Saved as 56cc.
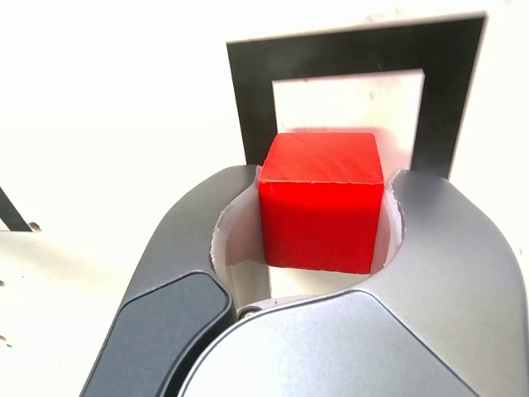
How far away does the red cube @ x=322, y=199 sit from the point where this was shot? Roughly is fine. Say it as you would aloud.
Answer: Four inches.
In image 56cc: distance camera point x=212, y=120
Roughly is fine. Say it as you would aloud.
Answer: Six inches.
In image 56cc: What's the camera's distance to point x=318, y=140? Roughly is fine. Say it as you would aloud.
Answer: Five inches.
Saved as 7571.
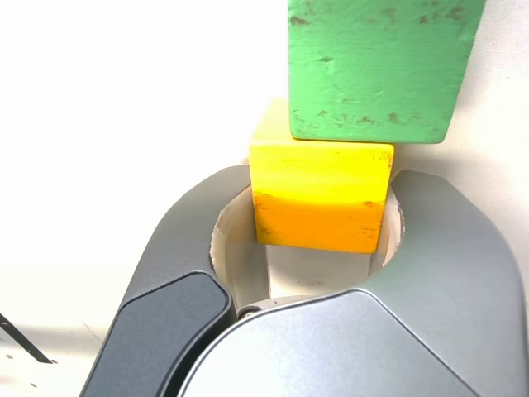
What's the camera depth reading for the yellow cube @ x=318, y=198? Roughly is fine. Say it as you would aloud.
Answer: Four inches.
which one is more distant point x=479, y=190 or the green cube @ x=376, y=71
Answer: Point x=479, y=190.
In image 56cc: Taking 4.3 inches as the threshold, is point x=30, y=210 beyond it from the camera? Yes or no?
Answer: Yes.
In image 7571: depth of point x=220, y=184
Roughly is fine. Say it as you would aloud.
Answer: Four inches.
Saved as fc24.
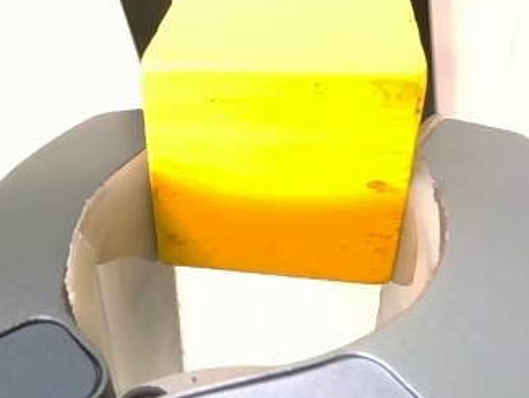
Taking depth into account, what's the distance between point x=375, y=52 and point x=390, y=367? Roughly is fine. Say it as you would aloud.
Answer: Two inches.
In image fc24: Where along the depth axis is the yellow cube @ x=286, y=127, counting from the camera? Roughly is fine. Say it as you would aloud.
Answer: Four inches.
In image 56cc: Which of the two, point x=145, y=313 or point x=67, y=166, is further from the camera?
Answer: Point x=67, y=166.
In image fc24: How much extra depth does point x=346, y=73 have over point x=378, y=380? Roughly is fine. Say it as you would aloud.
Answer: One inch.
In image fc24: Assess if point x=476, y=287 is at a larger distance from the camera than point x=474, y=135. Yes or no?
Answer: No.
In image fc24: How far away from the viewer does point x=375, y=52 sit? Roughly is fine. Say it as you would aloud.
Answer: Four inches.
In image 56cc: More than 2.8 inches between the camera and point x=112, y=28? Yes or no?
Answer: Yes.
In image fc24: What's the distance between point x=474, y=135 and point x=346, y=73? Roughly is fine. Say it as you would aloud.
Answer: One inch.
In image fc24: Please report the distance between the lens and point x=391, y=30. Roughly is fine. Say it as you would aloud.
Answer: Four inches.
